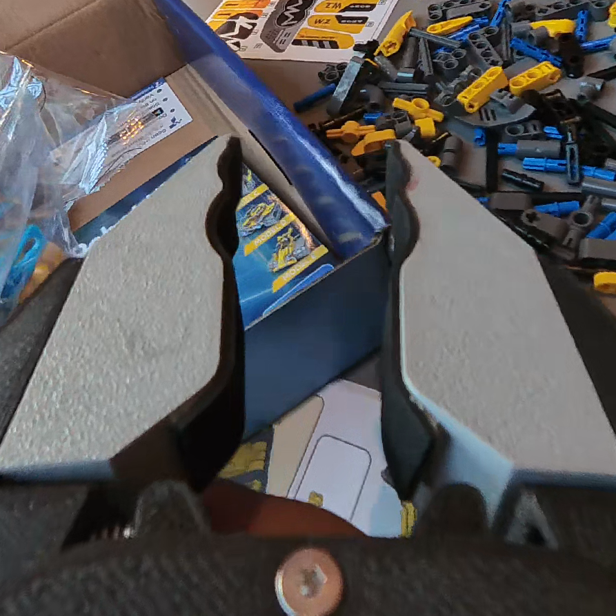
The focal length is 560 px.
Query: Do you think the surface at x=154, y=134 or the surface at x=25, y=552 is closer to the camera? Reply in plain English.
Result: It's the surface at x=25, y=552.
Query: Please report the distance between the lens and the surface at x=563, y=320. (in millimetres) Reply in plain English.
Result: Its depth is about 83 millimeters.
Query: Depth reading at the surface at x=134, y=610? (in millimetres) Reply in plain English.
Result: About 55 millimeters.
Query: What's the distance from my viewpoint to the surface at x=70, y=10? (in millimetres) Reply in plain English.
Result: That's 273 millimeters.
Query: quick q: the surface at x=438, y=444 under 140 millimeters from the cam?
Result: yes
